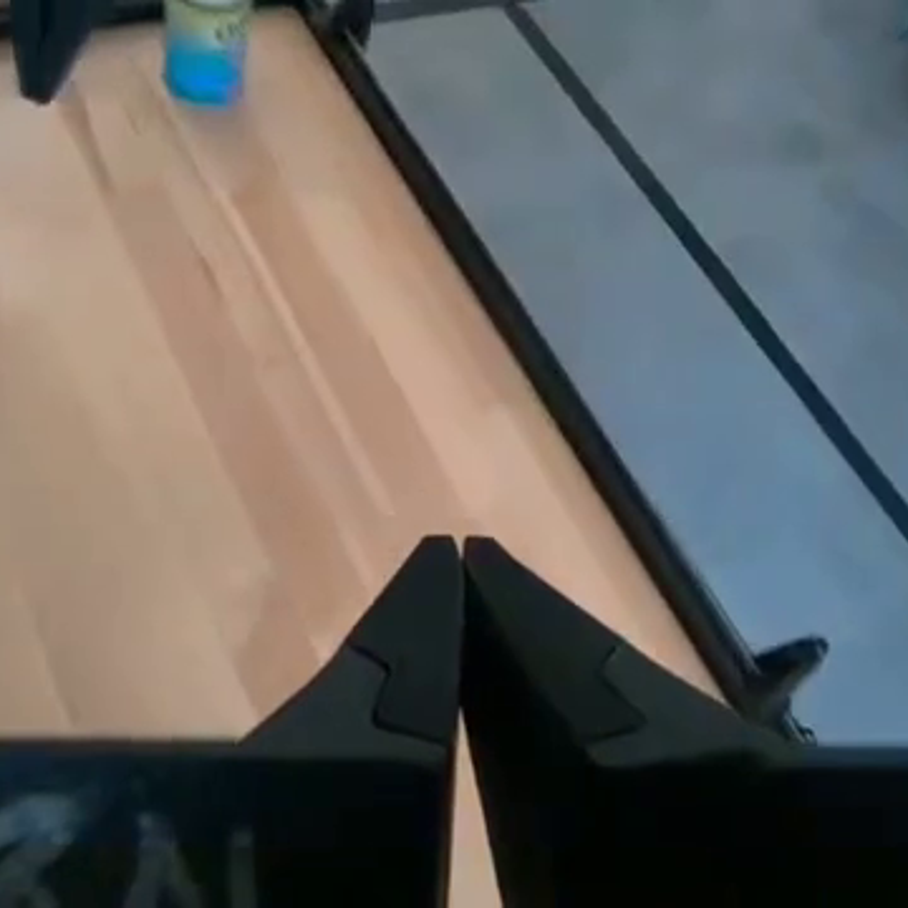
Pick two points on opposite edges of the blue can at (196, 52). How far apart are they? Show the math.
True span ≈ 6.1 cm
Opposite edges: (167, 52), (245, 52)
Span in the image = 245 - 167 = 78 px
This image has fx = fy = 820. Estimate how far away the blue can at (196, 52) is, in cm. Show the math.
Depth = focal length × true span / span in the image = 820 × 6.1 / 78 = 64.1 cm
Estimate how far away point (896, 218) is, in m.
2.35
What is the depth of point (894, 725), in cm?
160.2
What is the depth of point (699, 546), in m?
1.68
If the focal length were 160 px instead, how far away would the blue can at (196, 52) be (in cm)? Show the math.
Depth = focal length × true span / span in the image = 160 × 6.1 / 78 = 12.5 cm
